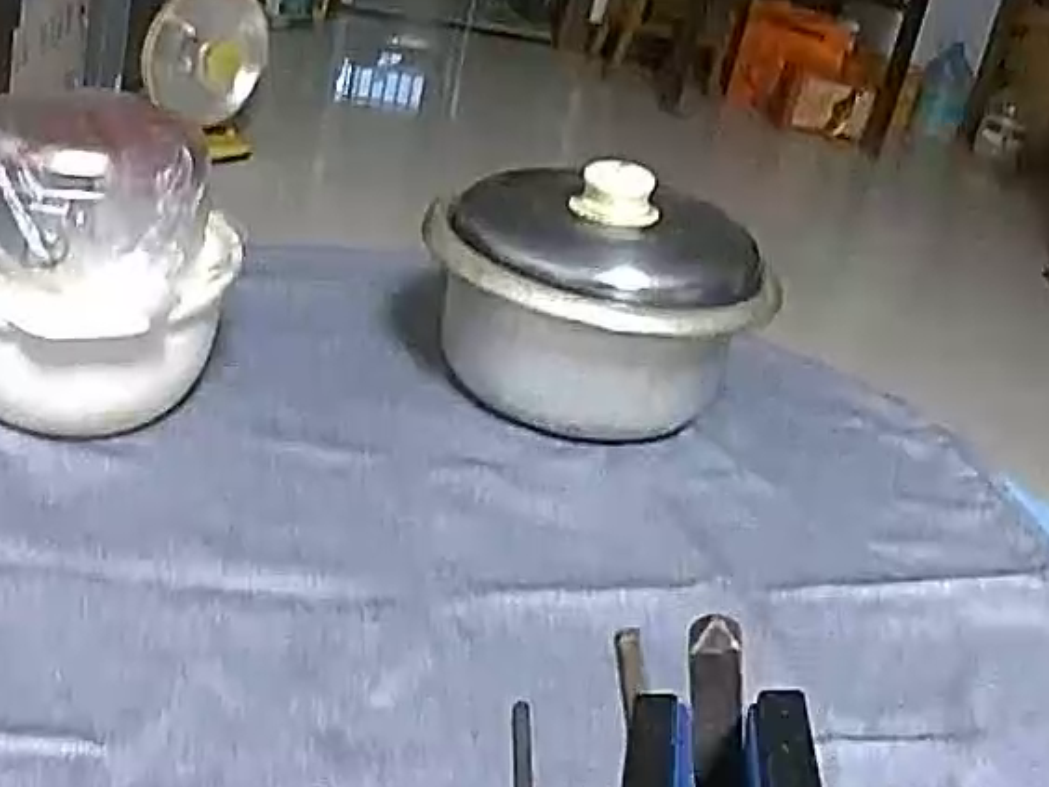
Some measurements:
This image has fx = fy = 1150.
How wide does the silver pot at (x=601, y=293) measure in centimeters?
Approximately 20.2 cm.
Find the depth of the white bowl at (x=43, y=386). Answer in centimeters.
Maybe 49.9 cm.
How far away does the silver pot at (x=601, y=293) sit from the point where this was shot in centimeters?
Estimated at 61.3 cm.
